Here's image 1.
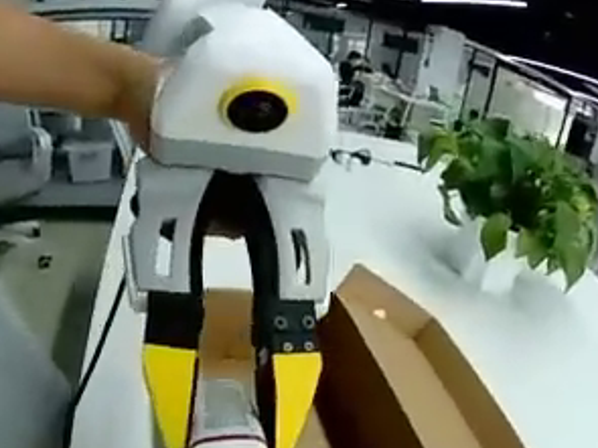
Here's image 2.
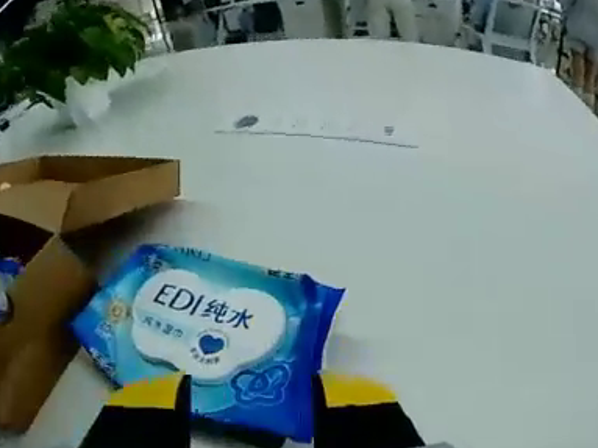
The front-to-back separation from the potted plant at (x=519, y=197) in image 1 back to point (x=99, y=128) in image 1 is 1.956 meters.
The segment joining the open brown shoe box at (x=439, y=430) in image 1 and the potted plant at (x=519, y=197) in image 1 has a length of 0.435 meters.
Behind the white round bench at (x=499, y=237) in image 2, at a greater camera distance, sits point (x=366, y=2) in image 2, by 1.898 meters.
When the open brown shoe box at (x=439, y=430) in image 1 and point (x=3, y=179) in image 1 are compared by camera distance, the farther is point (x=3, y=179) in image 1.
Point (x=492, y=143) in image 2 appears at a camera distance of 0.387 meters.
